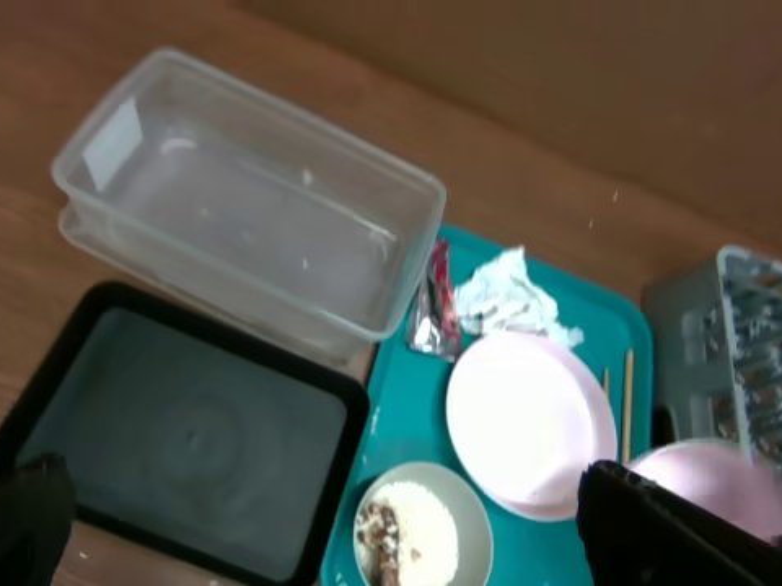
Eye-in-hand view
> Do I correct left or right to get aligned with the black tray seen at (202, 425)?
left
> what depth is the black tray at
Answer in mm.
roughly 469 mm
